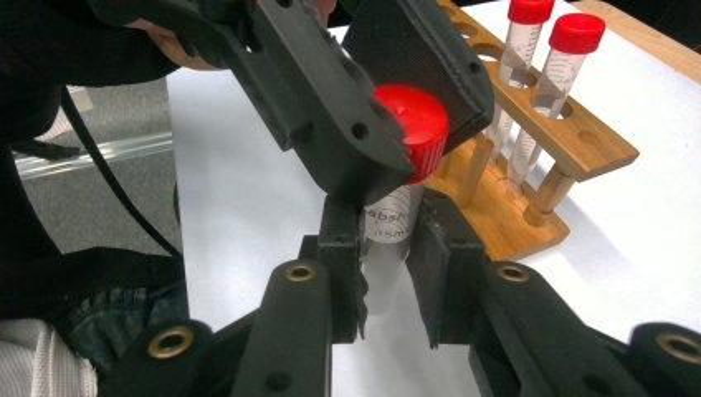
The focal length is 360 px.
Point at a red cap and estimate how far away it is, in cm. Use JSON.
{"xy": [577, 30], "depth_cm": 16.0}
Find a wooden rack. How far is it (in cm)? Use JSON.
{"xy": [519, 227], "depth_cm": 23.3}
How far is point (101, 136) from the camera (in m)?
1.227
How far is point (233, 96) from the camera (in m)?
0.340
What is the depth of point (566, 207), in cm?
26.3
